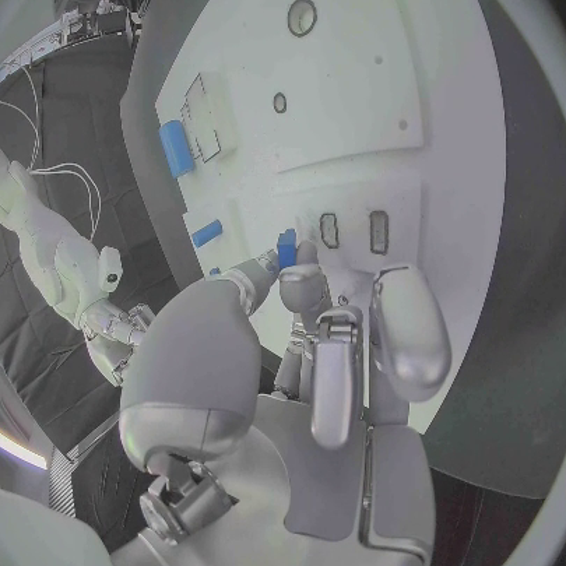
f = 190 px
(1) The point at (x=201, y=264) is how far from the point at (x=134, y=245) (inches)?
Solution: About 30.9 in
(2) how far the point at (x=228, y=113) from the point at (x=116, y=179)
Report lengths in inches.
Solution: About 36.3 in
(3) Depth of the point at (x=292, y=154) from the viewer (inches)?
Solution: About 5.1 in
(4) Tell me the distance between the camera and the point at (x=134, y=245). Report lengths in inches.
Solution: About 30.9 in
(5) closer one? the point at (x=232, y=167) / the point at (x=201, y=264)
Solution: The point at (x=232, y=167)
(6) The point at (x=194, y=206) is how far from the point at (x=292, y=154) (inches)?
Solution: About 8.1 in
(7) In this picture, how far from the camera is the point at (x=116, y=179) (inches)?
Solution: About 24.8 in
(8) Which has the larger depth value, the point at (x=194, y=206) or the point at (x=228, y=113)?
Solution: The point at (x=194, y=206)
